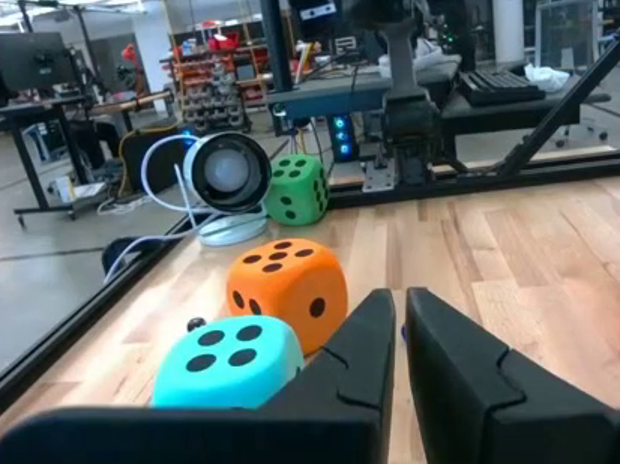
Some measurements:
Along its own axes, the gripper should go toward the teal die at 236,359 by eighty-one millimetres left and one hundred nineteen millimetres down.
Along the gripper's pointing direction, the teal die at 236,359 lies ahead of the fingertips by one hundred forty-five millimetres.
